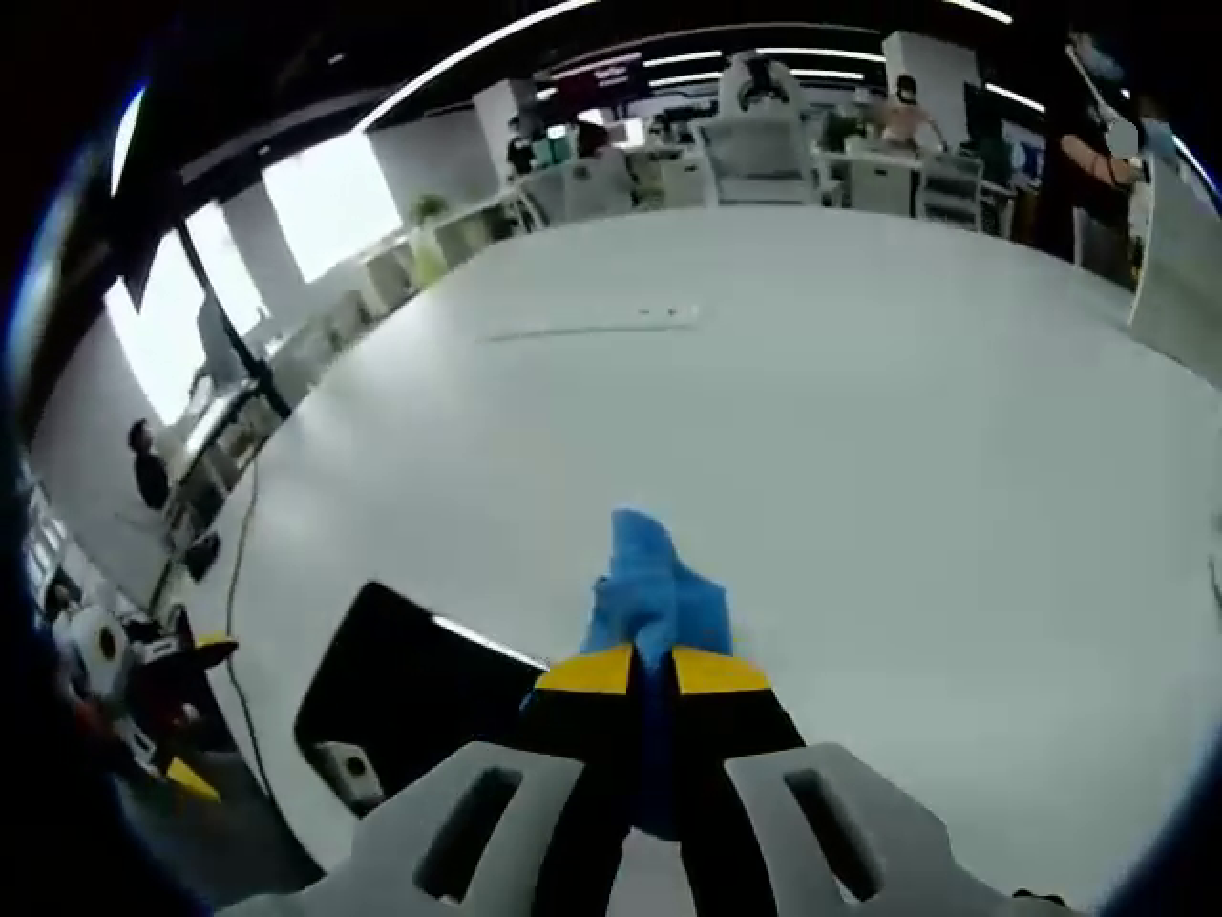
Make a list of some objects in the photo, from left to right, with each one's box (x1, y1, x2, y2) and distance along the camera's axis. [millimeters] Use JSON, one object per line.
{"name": "green potted plant", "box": [411, 193, 449, 227], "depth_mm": 2935}
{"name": "white office chair", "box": [561, 149, 634, 224], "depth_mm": 1604}
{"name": "white office chair", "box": [691, 115, 819, 206], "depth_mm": 1177}

